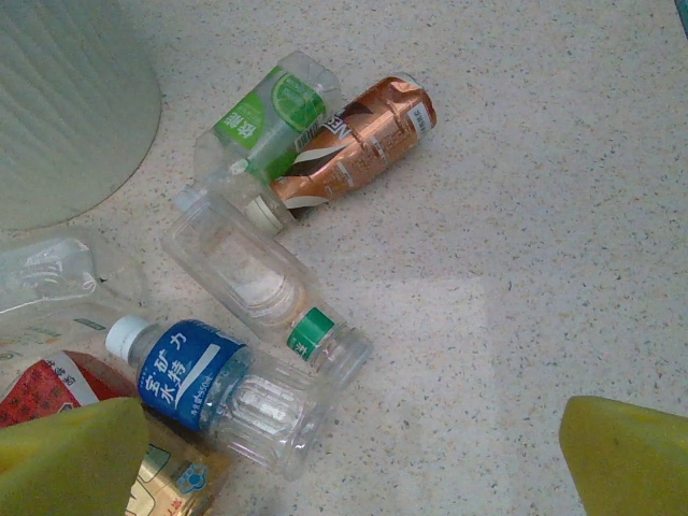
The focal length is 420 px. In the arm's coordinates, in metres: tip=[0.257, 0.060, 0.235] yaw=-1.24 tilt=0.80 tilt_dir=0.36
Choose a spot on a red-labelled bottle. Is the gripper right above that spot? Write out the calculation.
Red-labelled bottle: at (42, 392)
Spot straight below the gripper: (359, 413)
Offset right in the image: about -0.192 m
Offset up in the image: about 0.012 m
Image right, in the arm's axes = (cos(yaw), sin(yaw)) = (cos(-1.24), sin(-1.24)) = (0.325, -0.946)
Image up, in the arm's axes = (-sin(yaw), cos(yaw)) = (0.946, 0.325)
Move = offset right * image right + offset up * image up = -0.192 * (0.325, -0.946) + 0.012 * (0.946, 0.325) = (-0.051, 0.186) m
Target = tip + move = (0.257, 0.060) + (-0.051, 0.186) = (0.206, 0.246) m
Distance to move = sqrt((-0.051)^2 + 0.186^2) = 0.193 m
Lined up (within 0.02 m)? 0.193 >= 0.02, so no
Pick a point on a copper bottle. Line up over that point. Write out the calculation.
Copper bottle: at (360, 145)
Spot straight below the gripper: (359, 413)
Offset right in the image: about 0.004 m
Offset up in the image: about 0.187 m
Image right, in the arm's axes = (cos(yaw), sin(yaw)) = (cos(-1.24), sin(-1.24)) = (0.325, -0.946)
Image up, in the arm's axes = (-sin(yaw), cos(yaw)) = (0.946, 0.325)
Move = offset right * image right + offset up * image up = 0.004 * (0.325, -0.946) + 0.187 * (0.946, 0.325) = (0.178, 0.057) m
Target = tip + move = (0.257, 0.060) + (0.178, 0.057) = (0.435, 0.117) m
Distance to move = sqrt(0.178^2 + 0.057^2) = 0.187 m
Lined up to begin with (within 0.02 m)? 0.187 >= 0.02, so no
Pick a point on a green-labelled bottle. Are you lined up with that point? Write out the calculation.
Green-labelled bottle: at (270, 113)
Spot straight below the gripper: (359, 413)
Offset right in the image: about -0.064 m
Offset up in the image: about 0.215 m
Image right, in the arm's axes = (cos(yaw), sin(yaw)) = (cos(-1.24), sin(-1.24)) = (0.325, -0.946)
Image up, in the arm's axes = (-sin(yaw), cos(yaw)) = (0.946, 0.325)
Move = offset right * image right + offset up * image up = -0.064 * (0.325, -0.946) + 0.215 * (0.946, 0.325) = (0.183, 0.130) m
Target = tip + move = (0.257, 0.060) + (0.183, 0.130) = (0.440, 0.190) m
Distance to move = sqrt(0.183^2 + 0.130^2) = 0.224 m
Lined up (within 0.02 m)? 0.224 >= 0.02, so no
